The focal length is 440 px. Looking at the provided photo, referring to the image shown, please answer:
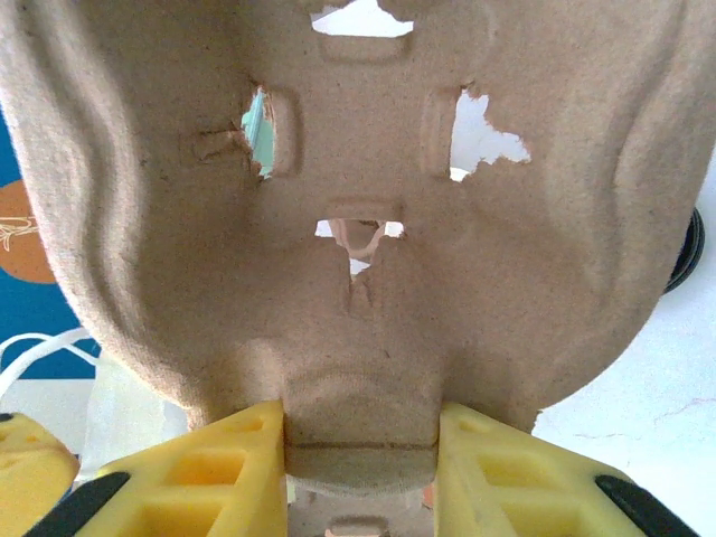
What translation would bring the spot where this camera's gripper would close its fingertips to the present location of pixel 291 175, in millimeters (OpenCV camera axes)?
(-15, -54, 1)

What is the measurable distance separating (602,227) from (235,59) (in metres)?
0.073

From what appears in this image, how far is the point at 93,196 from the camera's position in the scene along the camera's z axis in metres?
0.068

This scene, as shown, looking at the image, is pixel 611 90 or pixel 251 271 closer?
pixel 611 90

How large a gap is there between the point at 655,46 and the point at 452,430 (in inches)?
2.65

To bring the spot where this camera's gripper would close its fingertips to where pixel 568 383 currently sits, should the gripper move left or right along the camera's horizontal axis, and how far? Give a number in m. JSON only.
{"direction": "right", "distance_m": 0.040}

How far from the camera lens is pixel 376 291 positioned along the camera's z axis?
0.293 feet

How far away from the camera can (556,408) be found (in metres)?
0.344

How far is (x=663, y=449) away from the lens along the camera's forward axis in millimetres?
293

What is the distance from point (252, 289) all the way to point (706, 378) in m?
0.323

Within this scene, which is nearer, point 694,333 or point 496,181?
point 496,181

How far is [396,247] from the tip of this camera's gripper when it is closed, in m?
0.039

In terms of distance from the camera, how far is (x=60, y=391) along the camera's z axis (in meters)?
0.682

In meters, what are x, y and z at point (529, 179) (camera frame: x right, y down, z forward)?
(0.032, -0.016, 0.080)

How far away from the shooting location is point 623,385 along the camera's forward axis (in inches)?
12.43

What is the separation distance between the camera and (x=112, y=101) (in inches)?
2.56

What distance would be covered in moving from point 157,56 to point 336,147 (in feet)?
0.120

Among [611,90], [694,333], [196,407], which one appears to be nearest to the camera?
[611,90]

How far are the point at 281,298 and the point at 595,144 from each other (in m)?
0.064

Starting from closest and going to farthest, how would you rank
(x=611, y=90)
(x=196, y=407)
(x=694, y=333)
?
1. (x=611, y=90)
2. (x=196, y=407)
3. (x=694, y=333)

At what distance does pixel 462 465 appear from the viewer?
0.066 metres

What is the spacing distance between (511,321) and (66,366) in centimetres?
78.4

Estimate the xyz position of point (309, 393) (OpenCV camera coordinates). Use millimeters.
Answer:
(-9, 23, 81)

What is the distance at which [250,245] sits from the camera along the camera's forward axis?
9.6cm

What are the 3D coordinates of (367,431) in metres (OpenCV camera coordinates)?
(0.002, 0.031, 0.082)

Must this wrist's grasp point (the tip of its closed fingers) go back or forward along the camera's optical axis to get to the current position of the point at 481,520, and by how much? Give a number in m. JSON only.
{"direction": "back", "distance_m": 0.040}

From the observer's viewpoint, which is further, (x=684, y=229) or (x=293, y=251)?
(x=293, y=251)
